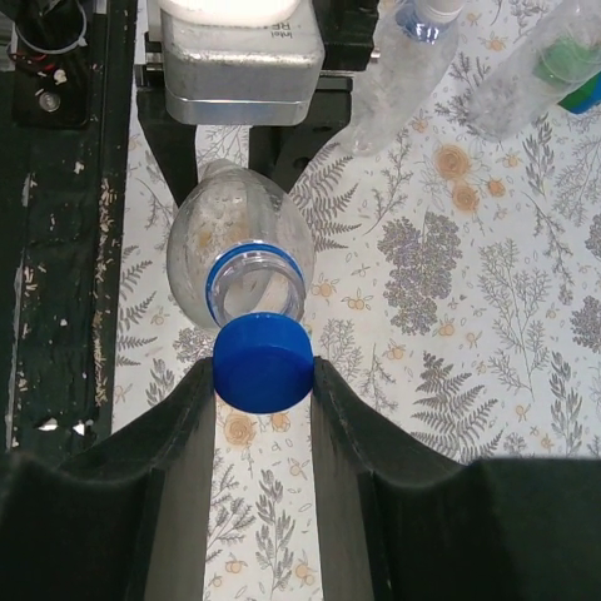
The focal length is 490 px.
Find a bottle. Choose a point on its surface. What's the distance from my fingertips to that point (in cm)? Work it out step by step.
Where the fingertips would meet: at (266, 369), depth ≈ 14.9 cm
Bottle: at (584, 34), depth ≈ 38.1 cm
Ahead = object depth − fingertip depth = 38.1 − 14.9 = 23.2 cm
Right of the fingertips ≈ 24.7 cm
Down from the fingertips ≈ -23.2 cm
Total distance = √(ahead² + right² + down²) = √(23.2² + 24.7² + (-23.2)²) = 41.1 cm
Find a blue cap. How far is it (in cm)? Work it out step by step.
Position in the image: (263, 359)
Opposite edges: (213, 363), (313, 363)
Size in pixels = 313 − 213 = 100 px
True size ≈ 2.8 cm
Depth = focal length × true size ÷ size in pixels = 490 × 2.8 ÷ 100 = 13.7 cm
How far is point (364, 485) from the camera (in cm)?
6.1
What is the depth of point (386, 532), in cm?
5.2
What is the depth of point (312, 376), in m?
0.133
